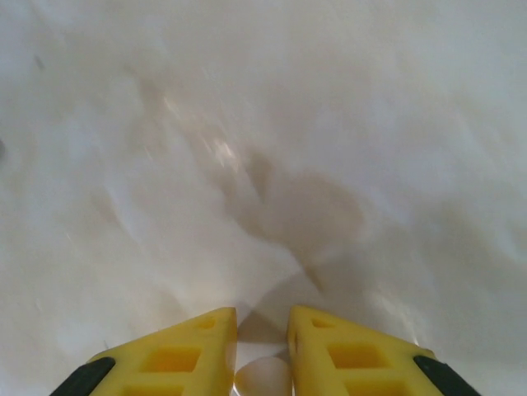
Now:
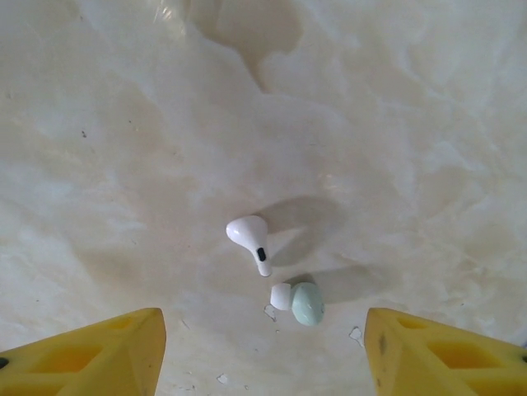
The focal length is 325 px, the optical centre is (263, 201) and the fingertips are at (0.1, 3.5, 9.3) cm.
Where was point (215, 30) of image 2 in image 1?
[261, 228]
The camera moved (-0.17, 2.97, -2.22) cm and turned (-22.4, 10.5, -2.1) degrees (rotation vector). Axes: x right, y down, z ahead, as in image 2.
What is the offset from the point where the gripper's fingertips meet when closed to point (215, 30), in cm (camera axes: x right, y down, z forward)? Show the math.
In image 1: (261, 228)
Lens distortion: small
Without the rotation = (261, 228) rotated by (22.4, -10.5, 2.1) degrees = (200, 95)
Shift in y = 95 - 30 = 65 px
Pixels from centre = 95 - 201 = -106 px
Depth = (focal length * move down - pixels from centre * move ahead) / shift = (325 * 2.97 - (-106) * (-2.22)) / 65 = (965.25 - 235.32) / 65 = 729.93 / 65 = 11.2 cm
Right of the camera = (x - centre x) * depth / focal length = (215 - 263) * 11.2 / 325 = -1.7 cm
Down from the camera = (y - centre y) * depth / focal length = (30 - 201) * 11.2 / 325 = -5.9 cm
Offset = (right, down, depth) - fingertips = (-1.7, -5.9, 11.2) - (0.1, 3.5, 9.3) = (-1.8, -9.4, 1.9) cm
Between the fingers? no
